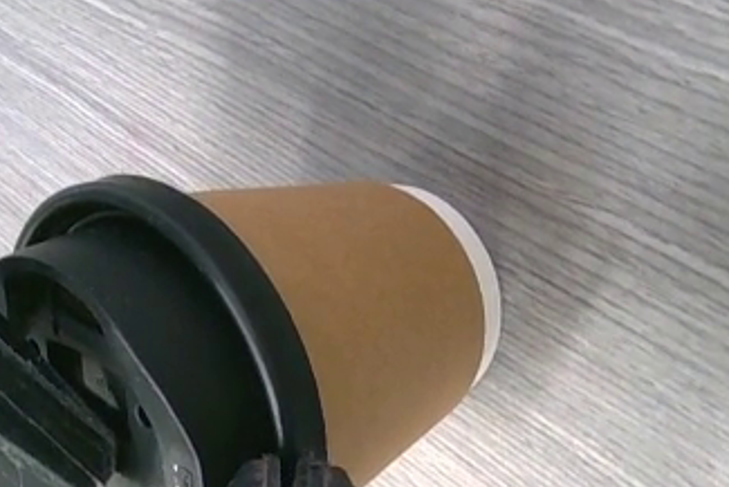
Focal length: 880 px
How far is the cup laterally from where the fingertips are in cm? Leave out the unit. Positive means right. 1.7
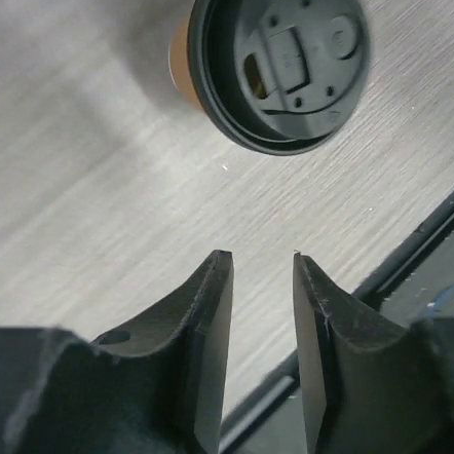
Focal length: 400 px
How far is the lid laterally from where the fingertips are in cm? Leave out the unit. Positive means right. 0.8
